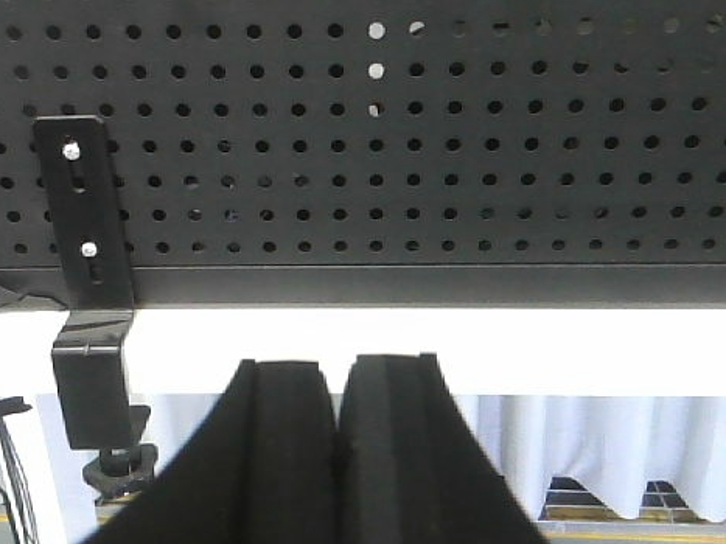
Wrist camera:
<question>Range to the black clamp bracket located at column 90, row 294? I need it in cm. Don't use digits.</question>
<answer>Thirty-six centimetres</answer>
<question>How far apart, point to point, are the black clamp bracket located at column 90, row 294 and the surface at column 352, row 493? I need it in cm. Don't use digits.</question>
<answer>Thirty centimetres</answer>
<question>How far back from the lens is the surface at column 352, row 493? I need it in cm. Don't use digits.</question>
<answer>Nine centimetres</answer>
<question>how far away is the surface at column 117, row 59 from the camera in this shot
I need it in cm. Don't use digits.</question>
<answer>Thirty-one centimetres</answer>
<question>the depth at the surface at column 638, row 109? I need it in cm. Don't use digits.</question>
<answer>Thirty-two centimetres</answer>
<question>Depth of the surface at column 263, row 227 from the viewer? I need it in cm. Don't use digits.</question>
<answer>Thirty-five centimetres</answer>
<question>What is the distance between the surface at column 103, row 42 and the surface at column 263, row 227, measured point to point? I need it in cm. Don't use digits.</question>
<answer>Ten centimetres</answer>
